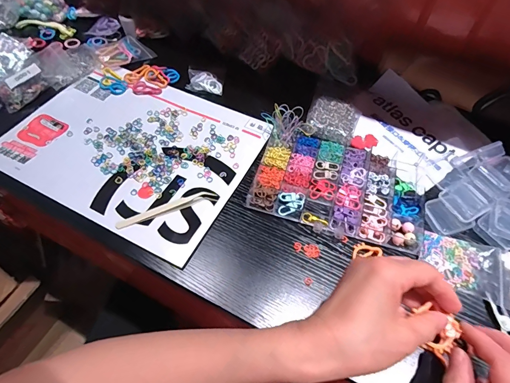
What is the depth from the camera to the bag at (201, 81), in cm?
52.0
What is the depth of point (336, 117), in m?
0.478
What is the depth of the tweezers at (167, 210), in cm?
39.6
